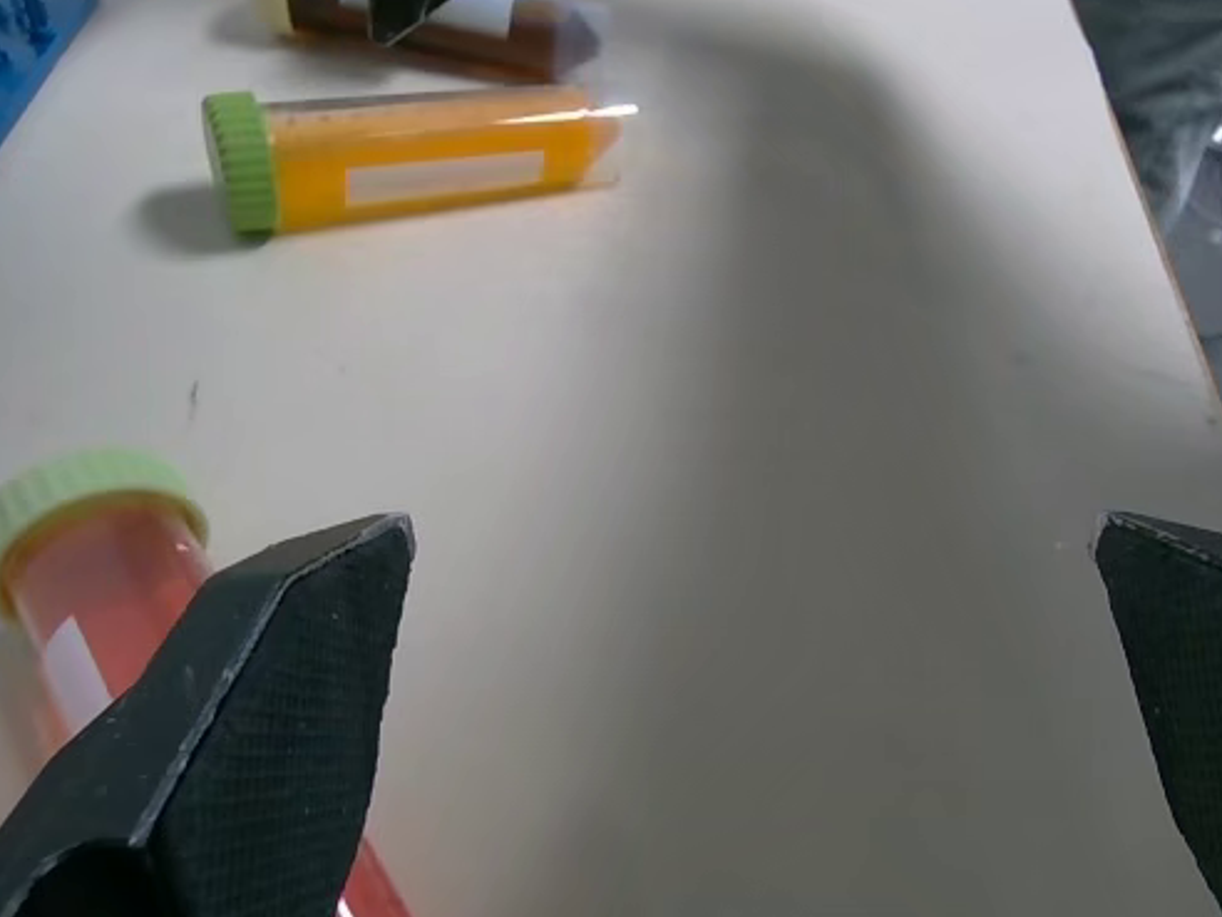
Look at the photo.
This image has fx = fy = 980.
- If you measured the green cap at [234, 118] with a tape, what would you get along its longest side? Give it in centimetres.
- About 3.3cm
